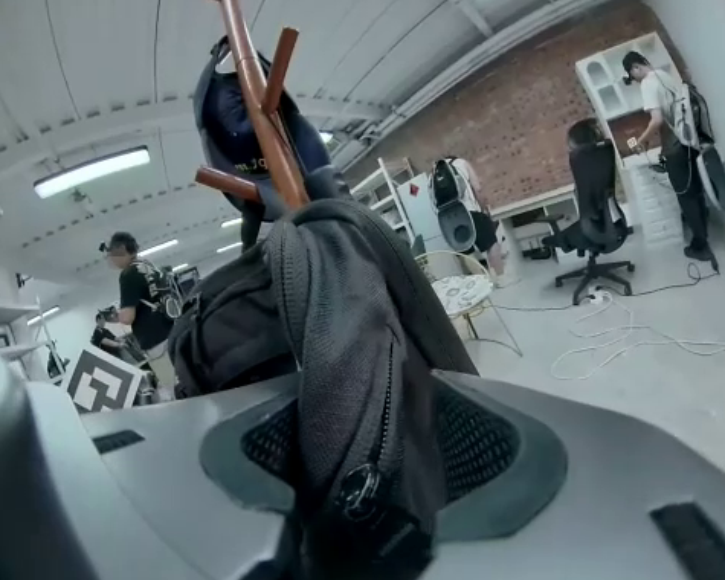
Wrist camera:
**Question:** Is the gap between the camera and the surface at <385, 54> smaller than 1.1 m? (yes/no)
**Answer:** No.

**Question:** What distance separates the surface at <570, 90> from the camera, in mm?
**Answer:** Approx. 1347 mm.

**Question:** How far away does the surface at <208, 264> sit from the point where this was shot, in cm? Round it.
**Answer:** Approx. 503 cm.

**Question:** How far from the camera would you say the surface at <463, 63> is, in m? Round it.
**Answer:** Approx. 1.74 m.

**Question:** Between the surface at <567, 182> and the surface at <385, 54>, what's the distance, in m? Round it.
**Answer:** Approx. 2.54 m.

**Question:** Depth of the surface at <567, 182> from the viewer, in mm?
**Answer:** Approx. 1858 mm.

